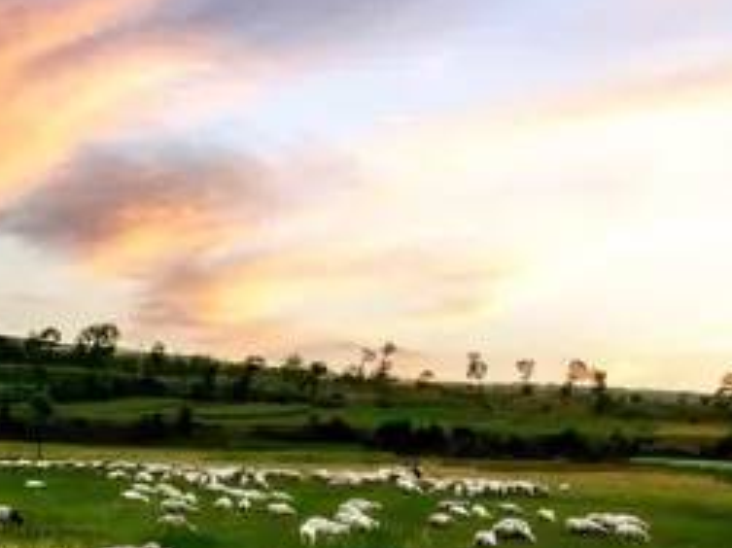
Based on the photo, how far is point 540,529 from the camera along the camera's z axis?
36.1m

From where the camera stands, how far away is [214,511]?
1358 inches

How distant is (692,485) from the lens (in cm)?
6447

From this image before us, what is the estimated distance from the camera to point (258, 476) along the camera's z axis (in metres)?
52.6

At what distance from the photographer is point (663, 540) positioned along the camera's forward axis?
34515 millimetres

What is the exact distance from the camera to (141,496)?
3599cm

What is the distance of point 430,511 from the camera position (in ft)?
131

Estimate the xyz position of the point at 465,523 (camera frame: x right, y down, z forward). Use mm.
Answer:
(3063, 7822, 36301)

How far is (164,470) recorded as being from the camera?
4981cm

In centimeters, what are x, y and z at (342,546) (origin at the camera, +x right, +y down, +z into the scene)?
(-50, 631, 2634)

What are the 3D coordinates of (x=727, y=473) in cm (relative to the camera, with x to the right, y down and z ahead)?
(2085, 1204, 7171)

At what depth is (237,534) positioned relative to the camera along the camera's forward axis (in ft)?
93.3
